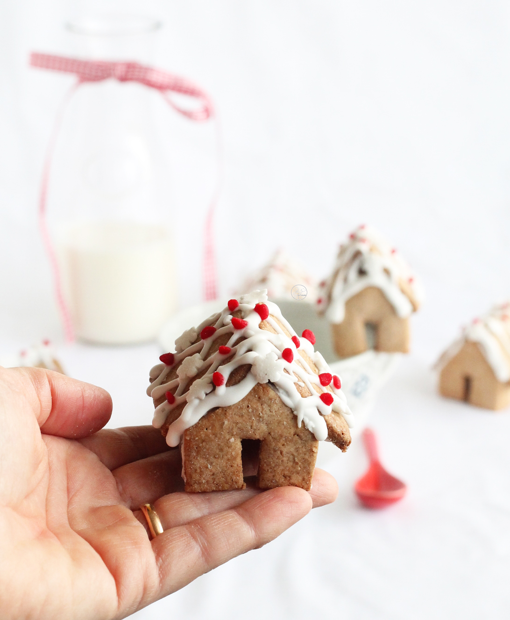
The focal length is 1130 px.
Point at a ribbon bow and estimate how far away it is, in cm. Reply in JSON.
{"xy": [152, 82], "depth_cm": 72.2}
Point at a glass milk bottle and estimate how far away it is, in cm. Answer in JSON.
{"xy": [112, 195], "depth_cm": 76.2}
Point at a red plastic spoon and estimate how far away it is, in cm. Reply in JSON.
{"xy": [378, 479], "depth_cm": 60.9}
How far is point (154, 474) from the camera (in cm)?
49.8
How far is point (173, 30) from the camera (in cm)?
82.8
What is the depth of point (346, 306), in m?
0.61
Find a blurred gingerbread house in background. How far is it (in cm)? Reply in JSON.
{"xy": [369, 296], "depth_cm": 60.6}
